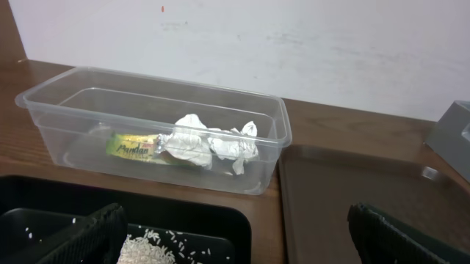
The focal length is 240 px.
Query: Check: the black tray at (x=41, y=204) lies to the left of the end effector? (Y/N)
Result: Y
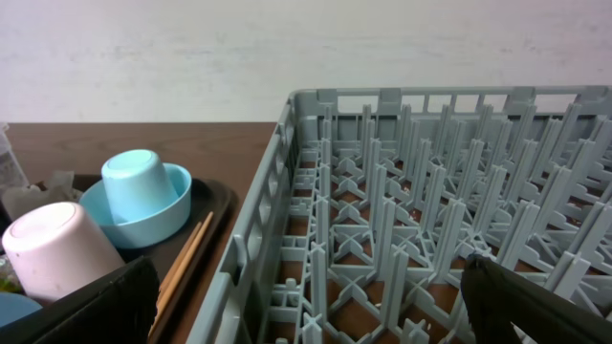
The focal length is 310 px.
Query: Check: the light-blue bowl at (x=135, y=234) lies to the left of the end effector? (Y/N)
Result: Y
